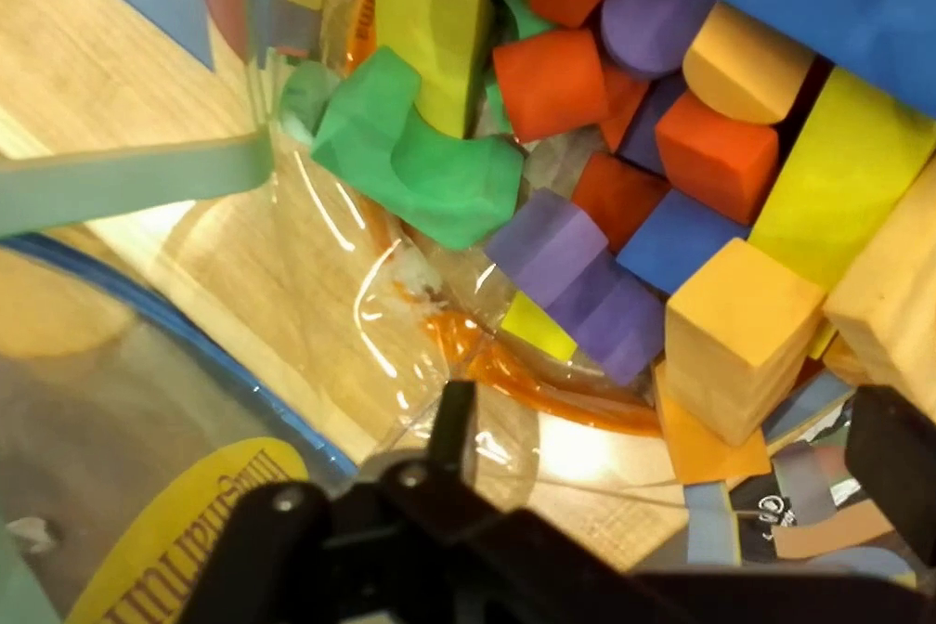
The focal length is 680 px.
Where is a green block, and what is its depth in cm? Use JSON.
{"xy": [442, 179], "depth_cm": 27.6}
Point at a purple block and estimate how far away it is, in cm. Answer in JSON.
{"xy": [550, 242], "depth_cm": 25.0}
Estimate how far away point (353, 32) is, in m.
0.276
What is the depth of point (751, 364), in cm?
20.8
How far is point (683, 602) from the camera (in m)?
0.088
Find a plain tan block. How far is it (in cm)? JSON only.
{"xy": [744, 309], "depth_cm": 21.6}
